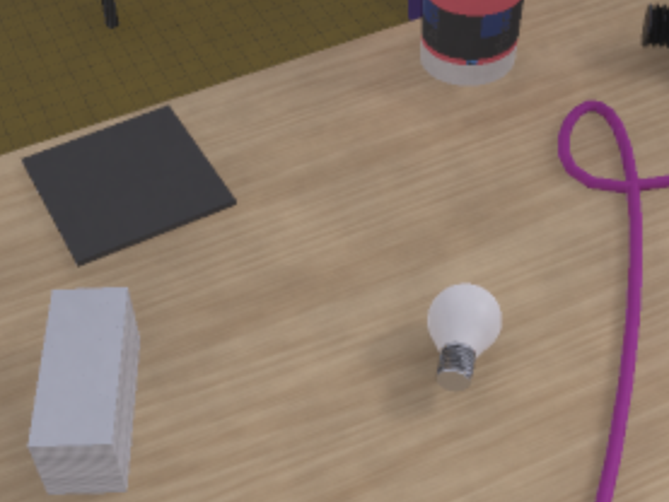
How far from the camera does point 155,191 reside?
0.618 meters

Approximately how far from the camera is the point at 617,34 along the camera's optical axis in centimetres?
71.5

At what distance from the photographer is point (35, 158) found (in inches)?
25.20

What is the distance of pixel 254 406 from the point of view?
0.519 m

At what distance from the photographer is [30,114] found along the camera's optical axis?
2.114 meters

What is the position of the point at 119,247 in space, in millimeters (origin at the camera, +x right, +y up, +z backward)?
(-119, 2, -591)

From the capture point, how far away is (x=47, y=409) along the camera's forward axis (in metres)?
0.469

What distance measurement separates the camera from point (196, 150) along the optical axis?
642mm

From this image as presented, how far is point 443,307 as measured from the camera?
52.1cm

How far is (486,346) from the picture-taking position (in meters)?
0.522
